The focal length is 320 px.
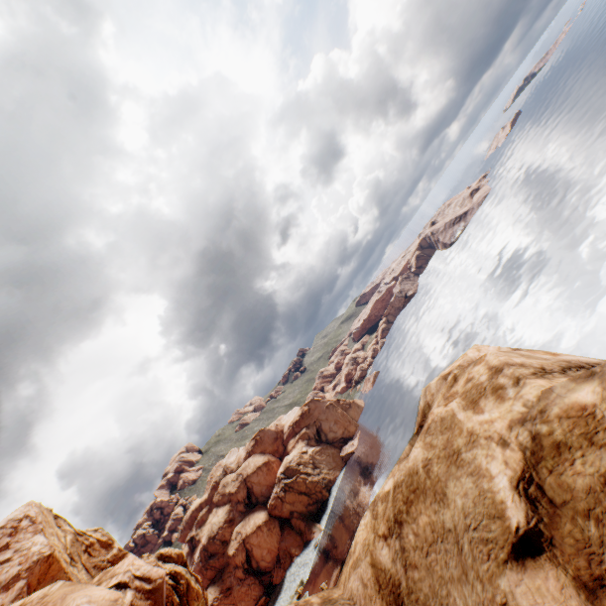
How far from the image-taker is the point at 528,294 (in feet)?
200

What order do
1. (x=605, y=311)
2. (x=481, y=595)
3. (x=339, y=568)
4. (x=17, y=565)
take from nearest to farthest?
(x=481, y=595), (x=17, y=565), (x=605, y=311), (x=339, y=568)

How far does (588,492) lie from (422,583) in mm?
2124

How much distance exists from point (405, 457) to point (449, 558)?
1.91 m

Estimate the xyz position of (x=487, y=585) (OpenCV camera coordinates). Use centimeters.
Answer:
(123, 189, 214)

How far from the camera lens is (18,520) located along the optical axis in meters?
30.1

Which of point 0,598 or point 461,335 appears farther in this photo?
point 461,335

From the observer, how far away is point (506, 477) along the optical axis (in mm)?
2418

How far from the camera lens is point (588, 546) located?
1.78 m

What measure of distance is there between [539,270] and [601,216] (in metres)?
12.7

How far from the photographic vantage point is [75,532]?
114 ft

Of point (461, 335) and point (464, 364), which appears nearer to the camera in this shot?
point (464, 364)

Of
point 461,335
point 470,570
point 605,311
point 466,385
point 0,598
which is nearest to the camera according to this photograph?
point 470,570

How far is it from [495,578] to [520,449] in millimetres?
854

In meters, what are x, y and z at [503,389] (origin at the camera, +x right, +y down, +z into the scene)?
(1.87, 0.81, 2.96)

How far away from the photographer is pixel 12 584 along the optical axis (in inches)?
1021

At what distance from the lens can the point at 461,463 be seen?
3.02 meters

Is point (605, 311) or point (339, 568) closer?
point (605, 311)

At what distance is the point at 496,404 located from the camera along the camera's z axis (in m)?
2.93

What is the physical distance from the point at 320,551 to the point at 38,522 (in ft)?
225

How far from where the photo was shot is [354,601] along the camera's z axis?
3.72 meters

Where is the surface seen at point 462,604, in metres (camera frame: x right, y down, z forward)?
(1.23, 2.32, 2.47)

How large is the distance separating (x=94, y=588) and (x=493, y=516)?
861 cm
